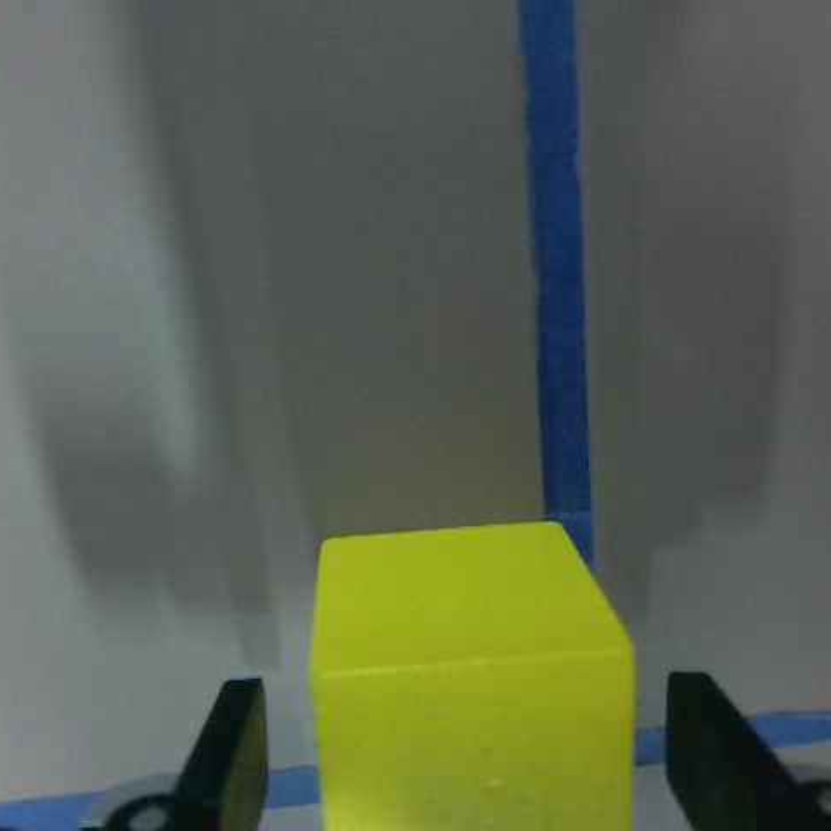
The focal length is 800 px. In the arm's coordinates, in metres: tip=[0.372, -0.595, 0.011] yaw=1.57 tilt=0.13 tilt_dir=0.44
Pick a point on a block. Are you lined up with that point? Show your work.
Block: at (475, 665)
Going straight down, the gripper lands at: (463, 706)
Gap right in the image ≈ -0.002 m
Gap up in the image ≈ 0.028 m
Image right, in the arm's axes = (cos(yaw), sin(yaw)) = (cos(1.57), sin(1.57)) = (0.001, 1.000)
Image up, in the arm's axes = (-sin(yaw), cos(yaw)) = (-1.000, 0.001)
Move = gap right × image right + gap up × image up = -0.002 × (0.001, 1.000) + 0.028 × (-1.000, 0.001) = (-0.028, -0.002) m
Target = tip + move = (0.372, -0.595) + (-0.028, -0.002) = (0.344, -0.597) m
Distance to move = √((-0.028)² + (-0.002)²) = 0.028 m
Lined up (within 0.02 m)? 0.028 ≥ 0.02, so no
